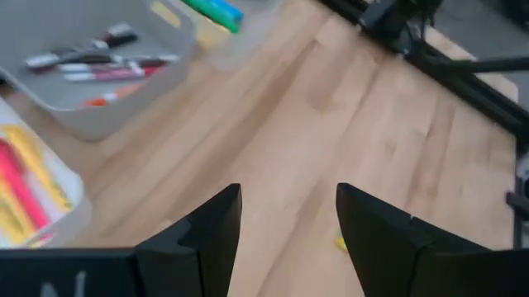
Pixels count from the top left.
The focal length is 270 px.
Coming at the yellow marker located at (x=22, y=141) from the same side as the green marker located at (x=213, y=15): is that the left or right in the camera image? Right.
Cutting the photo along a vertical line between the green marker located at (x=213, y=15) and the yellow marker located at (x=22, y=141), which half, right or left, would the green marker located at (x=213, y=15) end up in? Right.
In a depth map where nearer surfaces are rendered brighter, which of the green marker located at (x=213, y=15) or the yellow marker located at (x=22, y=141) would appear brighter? The yellow marker.
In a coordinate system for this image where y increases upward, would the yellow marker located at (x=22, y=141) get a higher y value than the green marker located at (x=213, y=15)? No.
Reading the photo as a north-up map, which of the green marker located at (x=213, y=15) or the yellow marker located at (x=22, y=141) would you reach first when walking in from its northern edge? The green marker.
